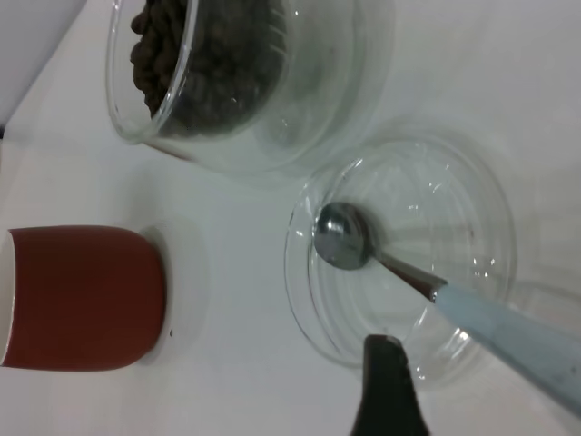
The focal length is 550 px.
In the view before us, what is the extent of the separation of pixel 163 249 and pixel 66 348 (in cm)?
8.4

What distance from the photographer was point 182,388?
0.326 m

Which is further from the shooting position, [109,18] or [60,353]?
[109,18]

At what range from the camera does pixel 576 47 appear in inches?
6.02

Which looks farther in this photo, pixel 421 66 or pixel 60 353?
pixel 60 353

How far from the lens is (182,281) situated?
338 mm

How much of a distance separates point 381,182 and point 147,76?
0.323ft

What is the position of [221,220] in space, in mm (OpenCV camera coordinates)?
(-35, -2, 306)

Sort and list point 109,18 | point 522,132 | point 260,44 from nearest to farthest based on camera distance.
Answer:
point 522,132, point 260,44, point 109,18

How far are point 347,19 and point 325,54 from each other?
16 millimetres

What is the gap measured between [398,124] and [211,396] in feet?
0.585

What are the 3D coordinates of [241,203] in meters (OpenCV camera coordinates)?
(-0.023, -0.011, 0.290)

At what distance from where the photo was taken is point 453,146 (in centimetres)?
18.4

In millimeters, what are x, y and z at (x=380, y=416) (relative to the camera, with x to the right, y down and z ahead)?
(15, 31, 90)

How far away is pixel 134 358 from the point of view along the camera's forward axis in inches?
13.84

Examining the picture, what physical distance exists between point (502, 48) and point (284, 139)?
0.112 meters

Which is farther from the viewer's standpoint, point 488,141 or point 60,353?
point 60,353

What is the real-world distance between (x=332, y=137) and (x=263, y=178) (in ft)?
0.175

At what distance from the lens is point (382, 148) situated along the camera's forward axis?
21.0 centimetres

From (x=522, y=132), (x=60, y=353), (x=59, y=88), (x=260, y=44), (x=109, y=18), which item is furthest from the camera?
(x=59, y=88)

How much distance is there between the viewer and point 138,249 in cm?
35.2

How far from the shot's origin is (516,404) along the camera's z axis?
0.520 feet

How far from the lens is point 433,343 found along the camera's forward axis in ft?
0.603
